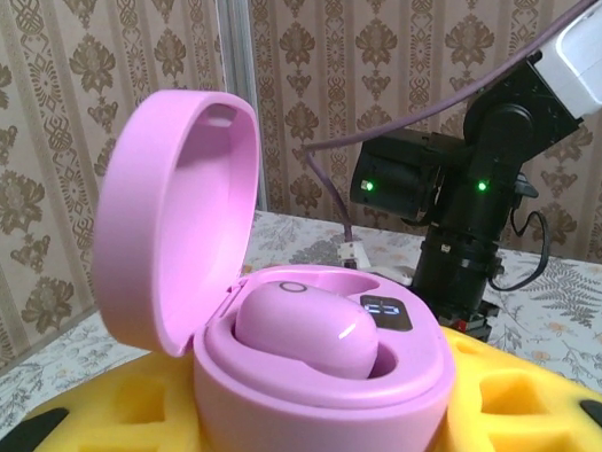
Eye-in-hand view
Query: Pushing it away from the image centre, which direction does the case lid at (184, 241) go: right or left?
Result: Left.
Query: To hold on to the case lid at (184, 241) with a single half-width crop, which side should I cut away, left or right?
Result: Right.
